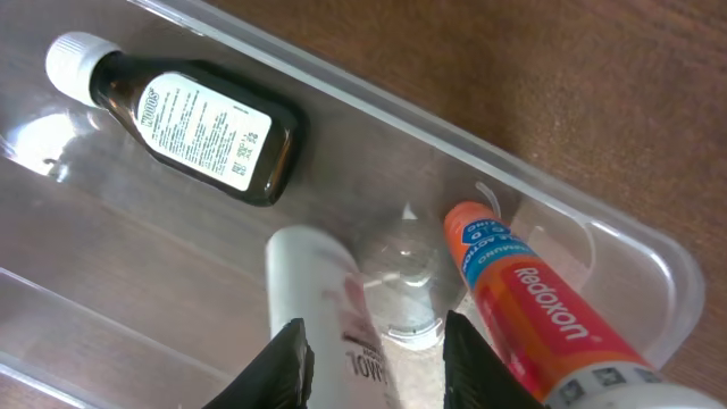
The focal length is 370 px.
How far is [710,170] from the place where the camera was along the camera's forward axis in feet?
0.577

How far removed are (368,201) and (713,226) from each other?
17.3 centimetres

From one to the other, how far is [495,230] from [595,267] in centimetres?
8.9

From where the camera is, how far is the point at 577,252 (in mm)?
192

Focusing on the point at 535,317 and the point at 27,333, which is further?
the point at 27,333

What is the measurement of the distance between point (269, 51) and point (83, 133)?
0.117 meters

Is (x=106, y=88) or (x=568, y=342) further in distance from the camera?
(x=106, y=88)

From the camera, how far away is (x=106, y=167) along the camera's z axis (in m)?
0.207

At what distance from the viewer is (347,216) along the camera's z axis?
7.86 inches

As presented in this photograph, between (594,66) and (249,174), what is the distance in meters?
0.166

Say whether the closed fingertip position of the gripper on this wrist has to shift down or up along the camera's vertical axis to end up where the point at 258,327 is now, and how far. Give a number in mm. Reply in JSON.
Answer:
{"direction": "down", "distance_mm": 41}

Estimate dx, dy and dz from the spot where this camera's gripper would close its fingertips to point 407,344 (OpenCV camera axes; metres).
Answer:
(0.028, 0.048, 0.122)

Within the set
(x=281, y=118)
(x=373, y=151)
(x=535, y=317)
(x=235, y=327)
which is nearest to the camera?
(x=535, y=317)

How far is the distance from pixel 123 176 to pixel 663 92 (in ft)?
0.920

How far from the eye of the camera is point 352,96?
18.3 centimetres

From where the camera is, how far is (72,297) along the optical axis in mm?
232

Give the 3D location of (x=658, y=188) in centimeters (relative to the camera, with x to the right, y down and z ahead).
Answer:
(14.7, -0.8, 18.0)

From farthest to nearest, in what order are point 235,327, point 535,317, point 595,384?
point 235,327
point 535,317
point 595,384

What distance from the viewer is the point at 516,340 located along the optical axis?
0.296 ft

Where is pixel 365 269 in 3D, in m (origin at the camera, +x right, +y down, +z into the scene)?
(0.003, 0.037, 0.207)

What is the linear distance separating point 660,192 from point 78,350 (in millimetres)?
357

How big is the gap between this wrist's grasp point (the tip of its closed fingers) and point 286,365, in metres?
0.027

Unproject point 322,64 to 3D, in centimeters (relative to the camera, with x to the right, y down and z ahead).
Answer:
(-1.9, -6.8, 18.1)

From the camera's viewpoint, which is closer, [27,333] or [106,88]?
[106,88]

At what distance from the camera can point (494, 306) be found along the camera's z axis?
108 millimetres

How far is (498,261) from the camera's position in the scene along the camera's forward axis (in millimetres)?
123

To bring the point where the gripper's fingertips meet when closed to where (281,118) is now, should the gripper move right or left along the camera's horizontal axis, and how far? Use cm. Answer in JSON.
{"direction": "left", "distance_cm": 3.4}
